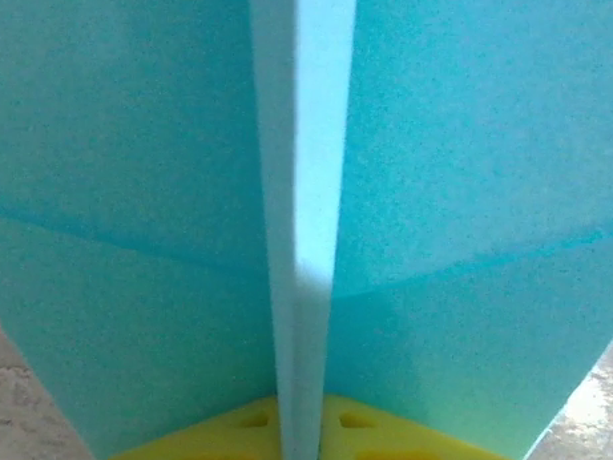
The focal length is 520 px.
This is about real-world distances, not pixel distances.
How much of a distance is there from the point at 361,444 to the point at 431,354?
2.3 cm

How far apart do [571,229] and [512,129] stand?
19mm

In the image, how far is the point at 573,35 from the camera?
82 mm

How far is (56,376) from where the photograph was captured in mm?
92

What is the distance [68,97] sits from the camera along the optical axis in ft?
0.262

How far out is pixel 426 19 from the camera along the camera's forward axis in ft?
0.257

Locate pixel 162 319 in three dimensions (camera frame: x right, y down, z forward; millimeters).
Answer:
(-24, 15, 88)

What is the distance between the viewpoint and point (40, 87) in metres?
0.080

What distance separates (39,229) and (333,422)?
5.6cm

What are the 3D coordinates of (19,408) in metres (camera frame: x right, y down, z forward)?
(-0.053, 0.033, 0.095)

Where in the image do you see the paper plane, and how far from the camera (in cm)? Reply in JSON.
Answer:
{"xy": [129, 173], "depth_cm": 8.2}

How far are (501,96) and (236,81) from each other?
42 millimetres

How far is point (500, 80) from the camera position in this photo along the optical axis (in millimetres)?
82

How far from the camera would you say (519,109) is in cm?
8.3

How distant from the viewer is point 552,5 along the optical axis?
0.264 feet
